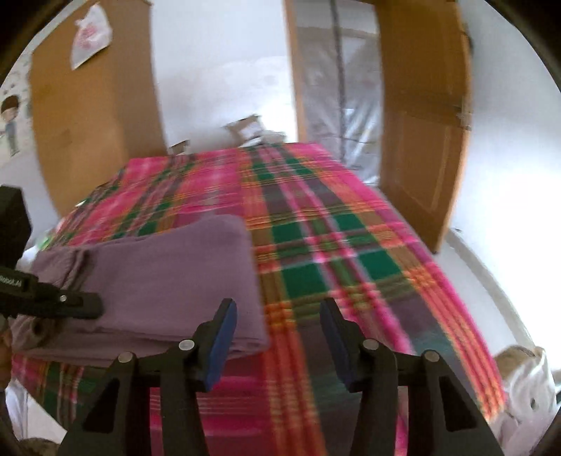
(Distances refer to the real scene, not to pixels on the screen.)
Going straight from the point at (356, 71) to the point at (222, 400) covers 209 cm.
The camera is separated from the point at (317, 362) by 13 cm.
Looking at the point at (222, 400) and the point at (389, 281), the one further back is the point at (389, 281).
